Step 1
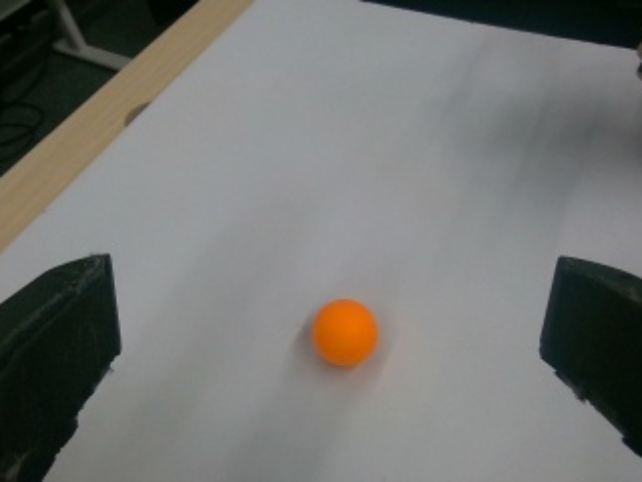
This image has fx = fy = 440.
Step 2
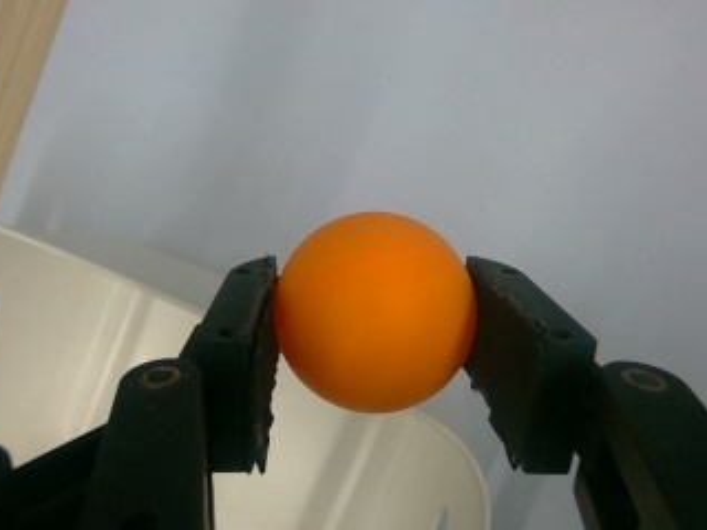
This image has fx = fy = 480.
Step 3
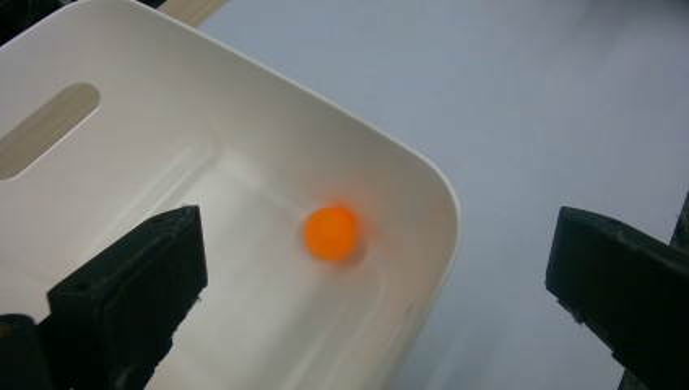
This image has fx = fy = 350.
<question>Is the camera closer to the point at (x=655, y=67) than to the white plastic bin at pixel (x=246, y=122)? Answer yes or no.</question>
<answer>No</answer>
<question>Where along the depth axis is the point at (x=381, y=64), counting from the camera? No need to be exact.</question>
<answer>15in from the camera.</answer>
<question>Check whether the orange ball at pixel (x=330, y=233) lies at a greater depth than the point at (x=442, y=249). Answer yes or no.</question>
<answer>Yes</answer>
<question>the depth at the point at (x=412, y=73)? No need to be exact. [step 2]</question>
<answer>12in from the camera.</answer>
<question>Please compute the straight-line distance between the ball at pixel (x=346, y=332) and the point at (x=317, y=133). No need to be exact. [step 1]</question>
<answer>Roughly 8in.</answer>
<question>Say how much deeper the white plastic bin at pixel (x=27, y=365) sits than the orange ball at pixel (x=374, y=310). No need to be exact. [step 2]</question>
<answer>Close to 8in.</answer>
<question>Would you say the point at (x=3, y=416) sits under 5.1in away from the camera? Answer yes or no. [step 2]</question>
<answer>No</answer>
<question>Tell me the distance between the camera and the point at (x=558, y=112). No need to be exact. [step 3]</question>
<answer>Depth: 13in.</answer>
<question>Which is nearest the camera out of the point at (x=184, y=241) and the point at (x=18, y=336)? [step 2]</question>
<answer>The point at (x=18, y=336) is closer to the camera.</answer>
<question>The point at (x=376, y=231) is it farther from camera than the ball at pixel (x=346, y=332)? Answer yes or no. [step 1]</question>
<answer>Yes</answer>
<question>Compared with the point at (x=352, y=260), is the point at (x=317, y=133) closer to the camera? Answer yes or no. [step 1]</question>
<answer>No</answer>
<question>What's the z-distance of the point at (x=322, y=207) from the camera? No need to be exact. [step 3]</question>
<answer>Roughly 12in from the viewpoint.</answer>
